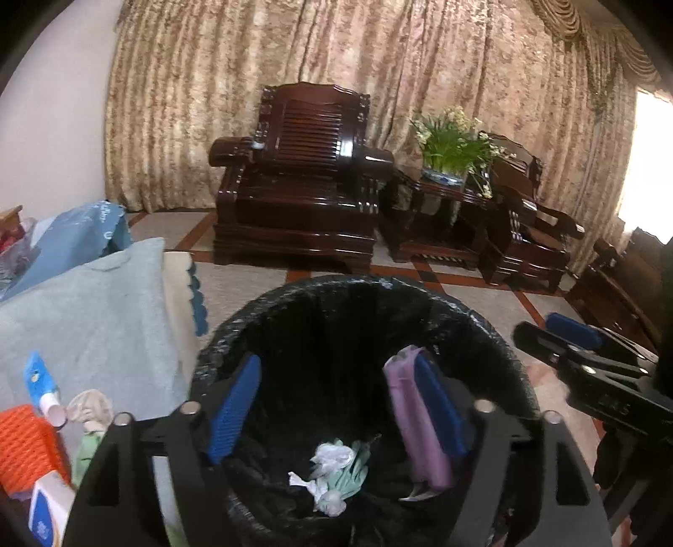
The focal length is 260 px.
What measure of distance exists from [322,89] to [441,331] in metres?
1.686

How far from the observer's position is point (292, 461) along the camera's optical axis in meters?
0.320

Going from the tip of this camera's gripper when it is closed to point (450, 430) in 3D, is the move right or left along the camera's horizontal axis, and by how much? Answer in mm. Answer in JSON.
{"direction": "right", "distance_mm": 37}

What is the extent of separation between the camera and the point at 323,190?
50.68 inches

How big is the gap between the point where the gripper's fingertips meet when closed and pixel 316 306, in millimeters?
180

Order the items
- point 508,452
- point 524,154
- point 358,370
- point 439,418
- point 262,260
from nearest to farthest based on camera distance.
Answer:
point 508,452
point 439,418
point 358,370
point 262,260
point 524,154

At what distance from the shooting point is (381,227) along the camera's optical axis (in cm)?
174.2

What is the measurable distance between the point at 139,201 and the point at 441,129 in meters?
2.327

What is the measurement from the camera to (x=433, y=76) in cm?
128.4

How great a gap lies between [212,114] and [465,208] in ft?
6.757

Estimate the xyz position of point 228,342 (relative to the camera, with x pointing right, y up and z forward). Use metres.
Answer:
(-0.100, -0.052, 0.220)

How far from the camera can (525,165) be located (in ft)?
5.211

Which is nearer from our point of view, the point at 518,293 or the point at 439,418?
the point at 439,418

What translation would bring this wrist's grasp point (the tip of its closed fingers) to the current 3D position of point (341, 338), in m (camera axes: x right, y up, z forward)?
(0.006, -0.035, 0.206)

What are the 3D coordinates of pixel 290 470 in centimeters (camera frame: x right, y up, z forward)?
(-7.1, -28.3, 31.9)

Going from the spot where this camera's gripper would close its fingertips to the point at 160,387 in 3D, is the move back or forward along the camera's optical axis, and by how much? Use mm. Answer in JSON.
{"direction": "forward", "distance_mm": 35}

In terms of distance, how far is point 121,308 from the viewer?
23.6 cm

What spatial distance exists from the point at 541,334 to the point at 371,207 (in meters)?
1.076

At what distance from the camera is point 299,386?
1.102ft

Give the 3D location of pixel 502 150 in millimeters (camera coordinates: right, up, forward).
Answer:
(907, 746, 1052)

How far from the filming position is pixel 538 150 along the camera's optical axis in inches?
61.03

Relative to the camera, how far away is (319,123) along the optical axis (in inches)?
55.18

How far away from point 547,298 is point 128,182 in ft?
11.575

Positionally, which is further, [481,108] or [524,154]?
[524,154]

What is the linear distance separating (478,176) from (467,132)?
0.323 metres

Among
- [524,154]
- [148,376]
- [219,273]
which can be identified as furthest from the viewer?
[524,154]

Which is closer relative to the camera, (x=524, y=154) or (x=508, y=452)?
(x=508, y=452)
